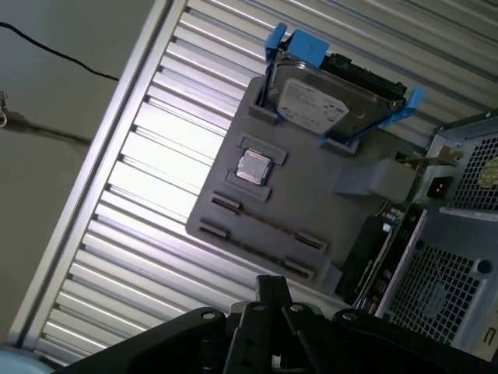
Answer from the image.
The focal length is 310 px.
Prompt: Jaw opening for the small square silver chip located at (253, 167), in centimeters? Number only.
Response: 3.5

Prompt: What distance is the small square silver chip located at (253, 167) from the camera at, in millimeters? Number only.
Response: 355

